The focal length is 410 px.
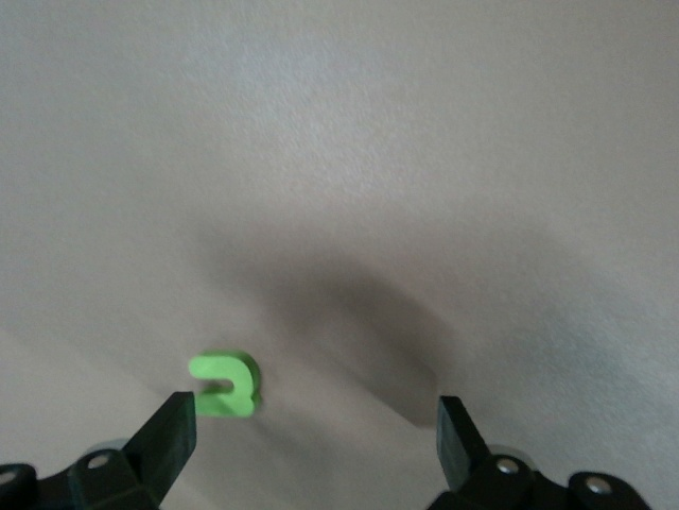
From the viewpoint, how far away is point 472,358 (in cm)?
15.2

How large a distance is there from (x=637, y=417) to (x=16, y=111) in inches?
10.23

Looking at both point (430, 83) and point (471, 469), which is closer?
point (471, 469)

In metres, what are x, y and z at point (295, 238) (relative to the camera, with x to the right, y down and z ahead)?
(-0.018, -0.008, 0.153)

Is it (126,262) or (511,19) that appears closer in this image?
(511,19)

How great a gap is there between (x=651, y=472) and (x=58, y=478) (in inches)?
7.64

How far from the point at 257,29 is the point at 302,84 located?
2.5 centimetres

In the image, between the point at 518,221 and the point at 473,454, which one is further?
the point at 518,221

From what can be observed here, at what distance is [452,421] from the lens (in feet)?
0.425

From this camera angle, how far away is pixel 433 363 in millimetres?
154

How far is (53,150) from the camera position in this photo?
0.516 ft

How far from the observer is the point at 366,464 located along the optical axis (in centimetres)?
16.1

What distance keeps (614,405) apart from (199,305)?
16.0cm

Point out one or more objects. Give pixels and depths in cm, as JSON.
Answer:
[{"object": "green letter", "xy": [247, 384], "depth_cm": 15.6}]

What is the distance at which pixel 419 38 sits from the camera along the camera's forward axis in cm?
14.1

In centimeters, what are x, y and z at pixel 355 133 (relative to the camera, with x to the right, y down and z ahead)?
(0.5, -4.5, 14.6)

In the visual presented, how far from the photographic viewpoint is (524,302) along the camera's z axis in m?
0.148

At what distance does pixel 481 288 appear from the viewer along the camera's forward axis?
14.9 cm
